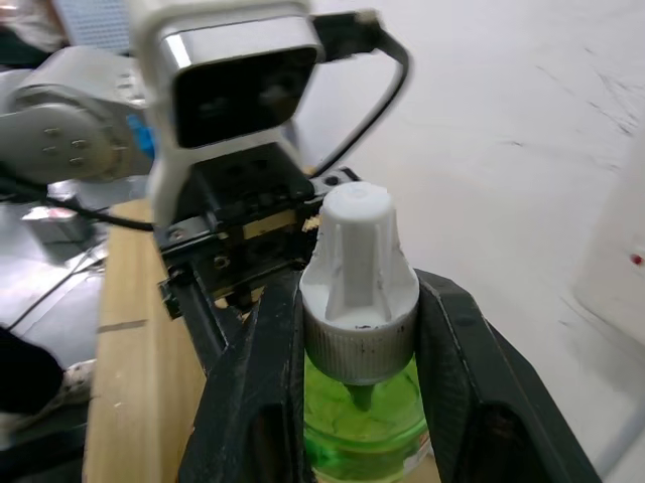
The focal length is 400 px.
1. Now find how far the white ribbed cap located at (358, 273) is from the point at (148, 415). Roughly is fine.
32 cm
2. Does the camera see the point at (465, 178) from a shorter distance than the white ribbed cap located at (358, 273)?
no
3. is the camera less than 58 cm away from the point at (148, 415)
yes
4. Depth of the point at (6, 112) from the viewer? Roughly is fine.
18 cm
